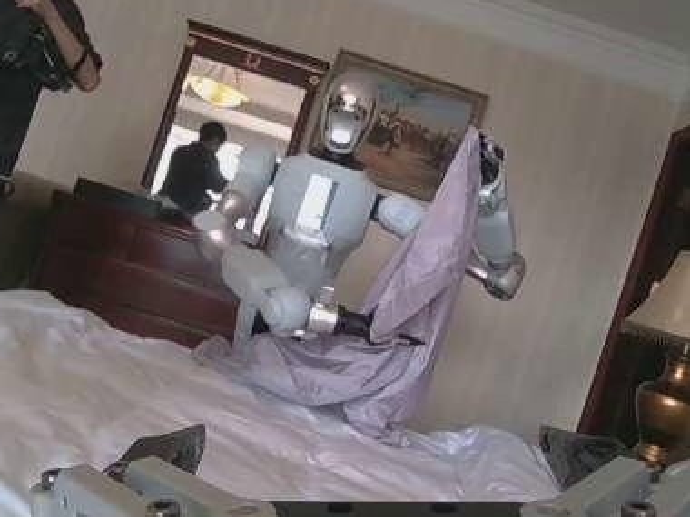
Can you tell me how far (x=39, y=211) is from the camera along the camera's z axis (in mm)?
3147

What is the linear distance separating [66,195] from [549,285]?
7.860ft

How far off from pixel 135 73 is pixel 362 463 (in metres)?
3.03

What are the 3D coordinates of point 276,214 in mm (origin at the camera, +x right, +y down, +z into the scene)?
(-185, -117, 1934)

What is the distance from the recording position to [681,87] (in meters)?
3.69

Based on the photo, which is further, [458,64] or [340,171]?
[458,64]

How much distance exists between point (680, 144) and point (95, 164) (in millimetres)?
2959

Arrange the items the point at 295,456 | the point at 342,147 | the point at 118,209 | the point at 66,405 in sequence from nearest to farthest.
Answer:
the point at 66,405
the point at 295,456
the point at 342,147
the point at 118,209

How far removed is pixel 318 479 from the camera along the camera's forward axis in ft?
3.38

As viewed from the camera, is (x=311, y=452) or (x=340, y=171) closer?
(x=311, y=452)

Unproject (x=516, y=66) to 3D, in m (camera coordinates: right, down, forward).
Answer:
(0.887, -0.994, 3.698)

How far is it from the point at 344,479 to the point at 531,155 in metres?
2.92

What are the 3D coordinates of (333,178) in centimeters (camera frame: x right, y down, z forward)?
(-3.2, -21.4, 192.2)

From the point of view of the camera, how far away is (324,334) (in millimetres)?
1527

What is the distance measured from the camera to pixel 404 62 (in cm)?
369.9

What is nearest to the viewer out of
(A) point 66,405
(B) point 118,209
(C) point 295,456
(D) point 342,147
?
(A) point 66,405

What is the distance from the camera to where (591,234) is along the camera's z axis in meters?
3.68

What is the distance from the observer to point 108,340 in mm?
1531

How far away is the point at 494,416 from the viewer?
12.038 feet

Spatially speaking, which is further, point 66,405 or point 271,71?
point 271,71

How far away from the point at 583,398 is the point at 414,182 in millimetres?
1419

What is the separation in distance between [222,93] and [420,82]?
1.01 metres

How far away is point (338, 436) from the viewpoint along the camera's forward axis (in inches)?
54.63
